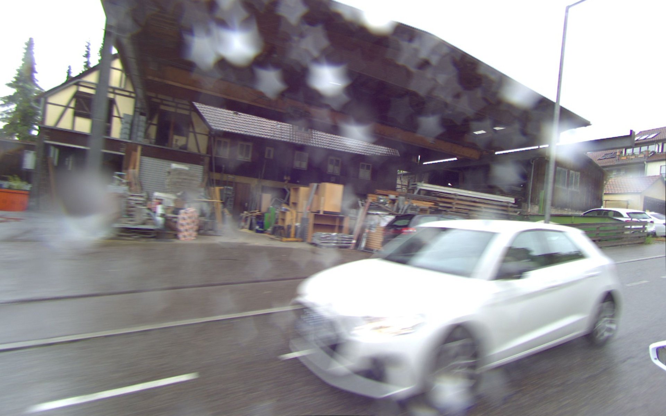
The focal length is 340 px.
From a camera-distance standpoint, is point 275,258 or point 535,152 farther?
point 535,152

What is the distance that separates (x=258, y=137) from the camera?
24735 millimetres

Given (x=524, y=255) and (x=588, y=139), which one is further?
(x=588, y=139)

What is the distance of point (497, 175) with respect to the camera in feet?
88.4

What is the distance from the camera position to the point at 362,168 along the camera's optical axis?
1063 inches

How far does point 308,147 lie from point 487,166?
1385cm

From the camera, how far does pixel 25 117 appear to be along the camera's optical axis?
2677cm

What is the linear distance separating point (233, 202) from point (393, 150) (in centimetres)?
1316

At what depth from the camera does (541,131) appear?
19.6 m

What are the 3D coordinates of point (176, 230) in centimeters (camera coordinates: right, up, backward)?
(-509, -61, -1092)

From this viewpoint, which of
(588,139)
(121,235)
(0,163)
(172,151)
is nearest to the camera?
(121,235)

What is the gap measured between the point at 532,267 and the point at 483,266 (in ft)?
1.68

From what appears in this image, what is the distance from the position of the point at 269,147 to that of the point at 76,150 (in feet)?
46.5

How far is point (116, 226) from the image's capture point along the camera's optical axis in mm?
9623

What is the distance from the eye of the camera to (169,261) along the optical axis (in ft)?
22.6

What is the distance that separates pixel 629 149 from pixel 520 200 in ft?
115

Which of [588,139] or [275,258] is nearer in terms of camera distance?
[275,258]

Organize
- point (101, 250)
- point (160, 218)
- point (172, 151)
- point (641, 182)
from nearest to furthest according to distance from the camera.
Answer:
point (101, 250), point (160, 218), point (172, 151), point (641, 182)

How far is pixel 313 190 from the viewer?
51.5 feet

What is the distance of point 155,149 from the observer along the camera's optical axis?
1963 cm

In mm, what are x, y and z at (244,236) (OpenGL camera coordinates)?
(-3322, -903, -12388)

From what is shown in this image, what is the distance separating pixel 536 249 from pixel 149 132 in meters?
21.5

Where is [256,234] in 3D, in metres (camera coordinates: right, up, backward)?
(-3.09, -0.92, -13.41)
